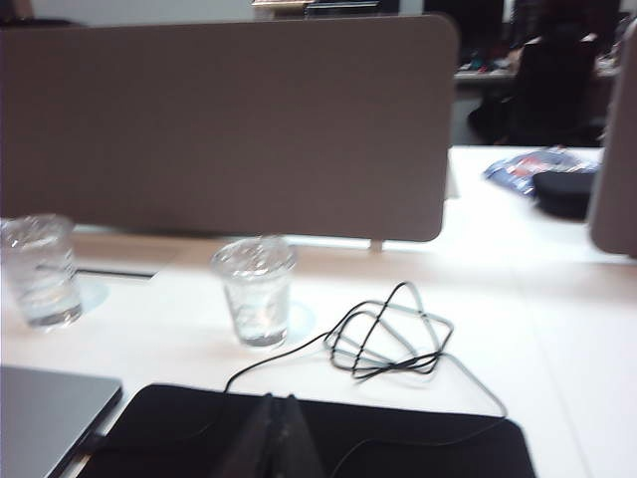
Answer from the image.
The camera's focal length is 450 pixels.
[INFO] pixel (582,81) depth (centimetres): 268.0
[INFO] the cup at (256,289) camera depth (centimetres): 46.3
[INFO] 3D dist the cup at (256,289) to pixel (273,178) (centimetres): 27.3
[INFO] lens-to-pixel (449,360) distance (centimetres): 48.6
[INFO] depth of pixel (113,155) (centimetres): 73.0
